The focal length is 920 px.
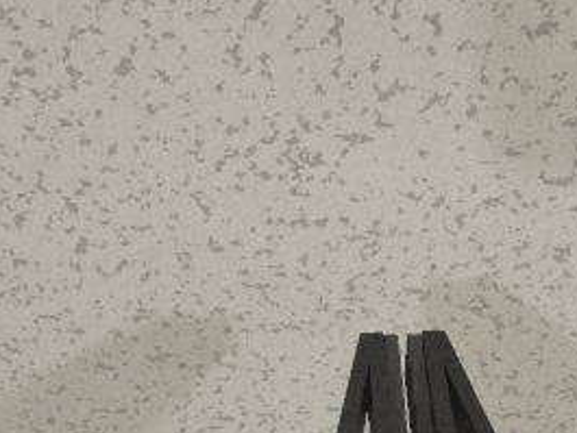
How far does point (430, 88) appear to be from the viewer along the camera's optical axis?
127 mm

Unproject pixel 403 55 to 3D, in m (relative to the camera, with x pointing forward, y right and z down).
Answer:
(0.123, 0.016, -0.022)

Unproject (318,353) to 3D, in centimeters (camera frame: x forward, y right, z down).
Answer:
(16.5, 0.5, 2.4)

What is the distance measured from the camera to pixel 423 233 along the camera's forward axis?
0.145 m

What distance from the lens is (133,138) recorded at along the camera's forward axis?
13.4 cm

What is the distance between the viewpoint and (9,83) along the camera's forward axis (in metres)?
0.129

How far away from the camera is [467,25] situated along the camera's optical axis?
0.393ft

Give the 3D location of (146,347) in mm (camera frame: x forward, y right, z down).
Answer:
(165, -25, 23)

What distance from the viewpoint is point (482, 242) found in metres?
0.146

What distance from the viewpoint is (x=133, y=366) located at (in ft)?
0.554

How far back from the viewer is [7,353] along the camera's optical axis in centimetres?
16.7

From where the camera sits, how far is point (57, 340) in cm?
16.5
